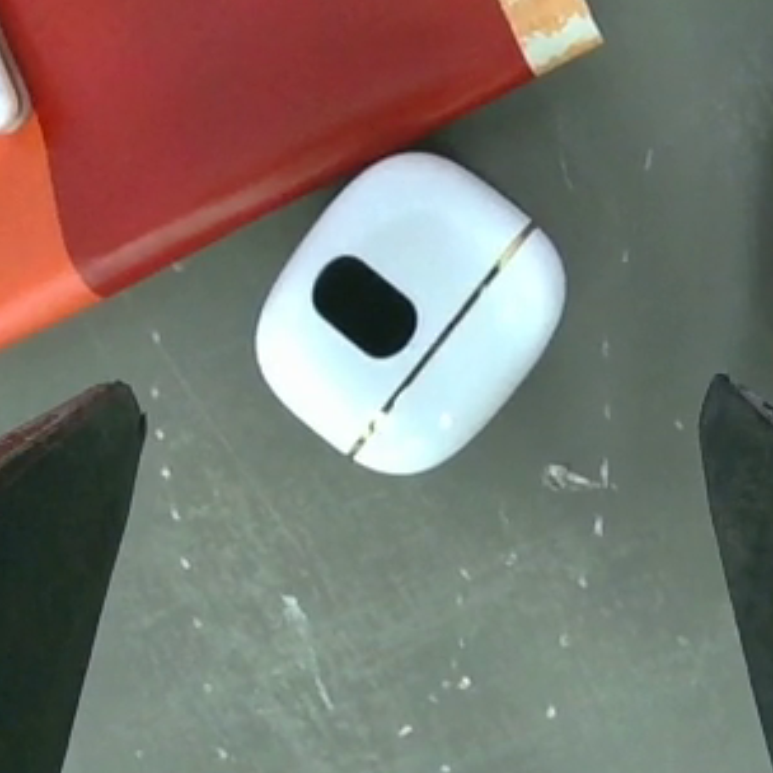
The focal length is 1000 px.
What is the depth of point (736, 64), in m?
0.173
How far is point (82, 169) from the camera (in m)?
0.189
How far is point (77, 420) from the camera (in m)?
0.124
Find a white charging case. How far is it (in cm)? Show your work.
Pixel: (413, 311)
Edge pixels: (316, 430), (502, 197)
Apparent size = sqrt((502 - 316)^2 + (430 - 197)^2) = 298 px
True size: about 5.1 cm
Distance = focal length * true size / apparent size = 1000 * 5.1 / 298 = 17.1 cm
